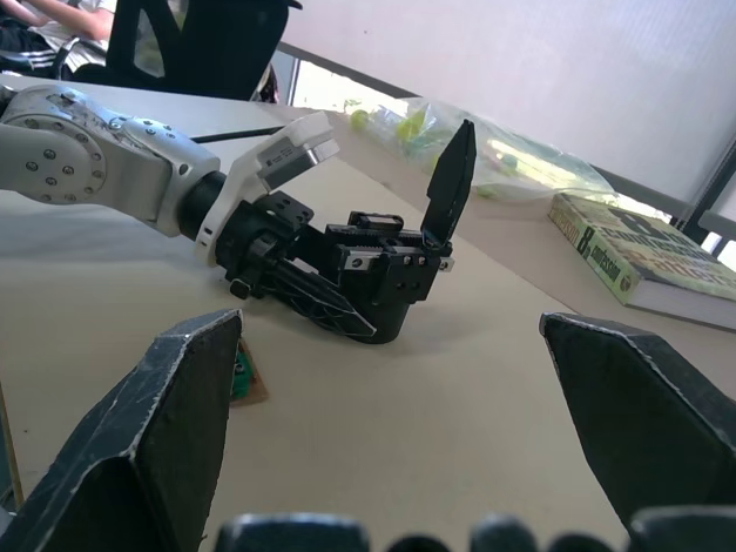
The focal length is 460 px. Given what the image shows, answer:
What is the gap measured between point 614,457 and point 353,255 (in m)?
0.188

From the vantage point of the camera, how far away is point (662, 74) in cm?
86.1

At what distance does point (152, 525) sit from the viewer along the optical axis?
62 mm

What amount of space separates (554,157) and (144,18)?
3.631 feet

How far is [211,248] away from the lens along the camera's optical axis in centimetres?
27.9

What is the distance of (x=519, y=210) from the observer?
649 millimetres

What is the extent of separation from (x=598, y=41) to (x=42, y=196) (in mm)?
1017

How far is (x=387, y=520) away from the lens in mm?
185

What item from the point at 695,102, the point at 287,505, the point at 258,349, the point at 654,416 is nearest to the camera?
the point at 654,416

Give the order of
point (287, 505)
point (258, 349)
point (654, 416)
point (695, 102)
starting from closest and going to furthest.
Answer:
1. point (654, 416)
2. point (287, 505)
3. point (258, 349)
4. point (695, 102)

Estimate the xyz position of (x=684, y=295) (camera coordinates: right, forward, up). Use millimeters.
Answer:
(311, 448, -19)

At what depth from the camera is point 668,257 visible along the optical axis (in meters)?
0.518

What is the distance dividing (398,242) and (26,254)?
0.737ft

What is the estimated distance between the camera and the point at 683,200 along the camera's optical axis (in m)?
0.868

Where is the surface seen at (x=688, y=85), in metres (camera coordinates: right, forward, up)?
(0.591, 0.840, 0.352)

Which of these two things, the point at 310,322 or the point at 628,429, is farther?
the point at 310,322

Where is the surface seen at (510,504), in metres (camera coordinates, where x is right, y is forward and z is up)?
(0.064, 0.206, -0.102)

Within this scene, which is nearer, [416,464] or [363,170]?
[416,464]

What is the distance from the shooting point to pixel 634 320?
1.403ft

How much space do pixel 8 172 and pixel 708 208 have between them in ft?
3.361

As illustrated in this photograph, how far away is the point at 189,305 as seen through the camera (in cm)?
27.2

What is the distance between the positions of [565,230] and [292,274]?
0.445 metres
